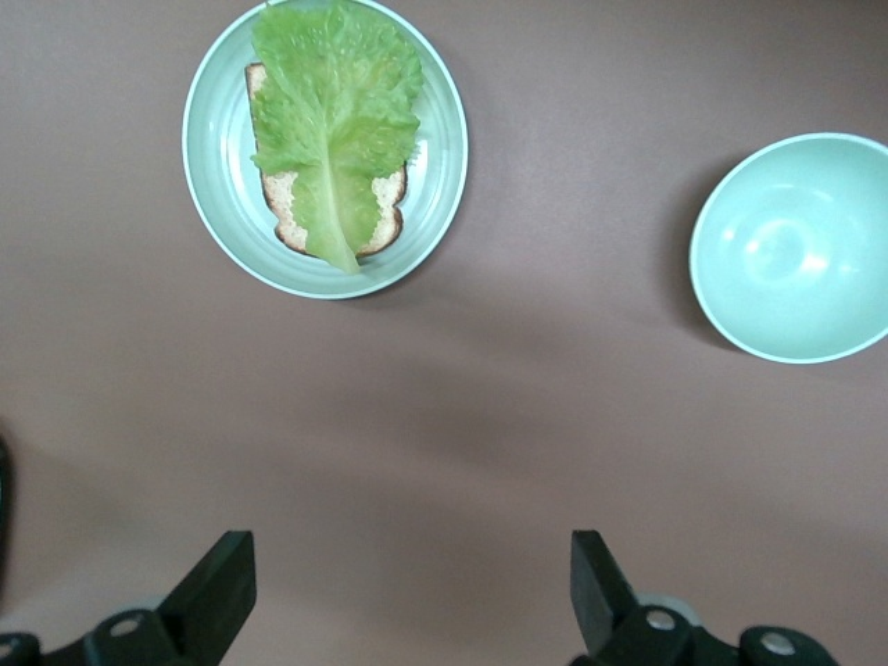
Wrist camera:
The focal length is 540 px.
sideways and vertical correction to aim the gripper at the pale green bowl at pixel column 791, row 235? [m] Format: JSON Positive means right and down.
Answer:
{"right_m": 0.235, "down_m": -0.114}
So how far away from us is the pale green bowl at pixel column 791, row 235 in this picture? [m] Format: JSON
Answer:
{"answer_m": 0.350}
